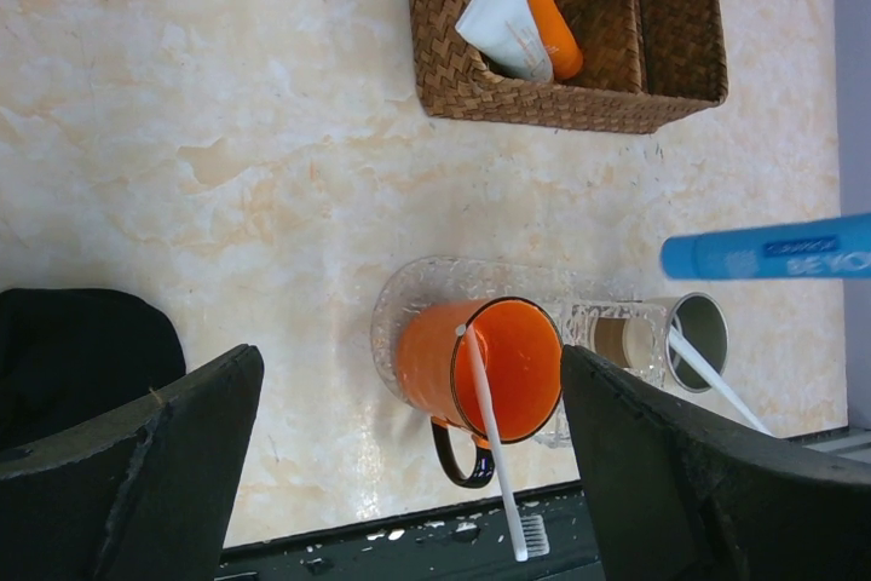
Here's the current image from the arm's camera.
Suppose the image were accidentally flipped horizontally. Would the orange mug then show up to the left or right of the blue toothpaste tube located at [851, 247]?
right
To line the white toothpaste tube located at [497, 29] up vertically with the blue toothpaste tube located at [851, 247] in the picture, must the white toothpaste tube located at [497, 29] slide to the right?
yes
If the photo were flipped upside down, which of the white toothpaste tube located at [497, 29] or the blue toothpaste tube located at [851, 247] would end up nearer the bottom edge?
the white toothpaste tube
Which of right or left would make the claim 'the orange mug isn't on the gripper's ___' the truth, judging by the camera view?
left
